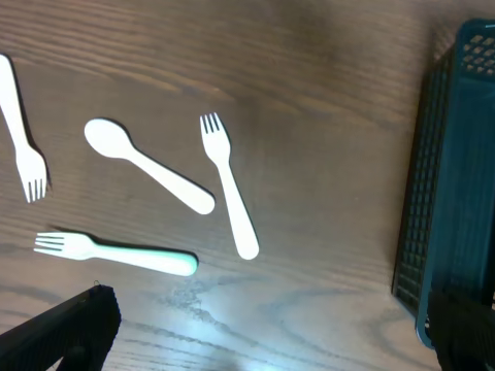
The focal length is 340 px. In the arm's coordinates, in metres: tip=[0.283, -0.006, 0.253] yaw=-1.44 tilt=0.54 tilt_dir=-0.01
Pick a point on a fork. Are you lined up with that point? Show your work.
Fork: pixel (32, 169)
Where the gripper would land: (247, 237)
Offset right in the picture ≈ -0.224 m
Offset up in the picture ≈ 0.068 m
Picture right, in the arm's axes = (cos(yaw), sin(yaw)) = (cos(-1.44), sin(-1.44)) = (0.130, -0.991)
Picture up, in the arm's axes = (-sin(yaw), cos(yaw)) = (0.991, 0.130)
Move = offset right × picture right + offset up × picture up = -0.224 × (0.130, -0.991) + 0.068 × (0.991, 0.130) = (0.038, 0.231) m
New position = tip + move = (0.283, -0.006) + (0.038, 0.231) = (0.321, 0.225) m
Distance to move = √(0.038² + 0.231²) = 0.234 m
Lined up (within 0.02 m)? 0.234 ≥ 0.02, so no
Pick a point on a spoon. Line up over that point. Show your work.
Spoon: pixel (107, 137)
Where the gripper would land: (247, 237)
Offset right in the picture ≈ -0.149 m
Offset up in the picture ≈ 0.103 m
Picture right, in the arm's axes = (cos(yaw), sin(yaw)) = (cos(-1.44), sin(-1.44)) = (0.130, -0.991)
Picture up, in the arm's axes = (-sin(yaw), cos(yaw)) = (0.991, 0.130)
Move = offset right × picture right + offset up × picture up = -0.149 × (0.130, -0.991) + 0.103 × (0.991, 0.130) = (0.083, 0.161) m
New position = tip + move = (0.283, -0.006) + (0.083, 0.161) = (0.366, 0.155) m
Distance to move = √(0.083² + 0.161²) = 0.181 m
Lined up already (within 0.02 m)? 0.181 ≥ 0.02, so no
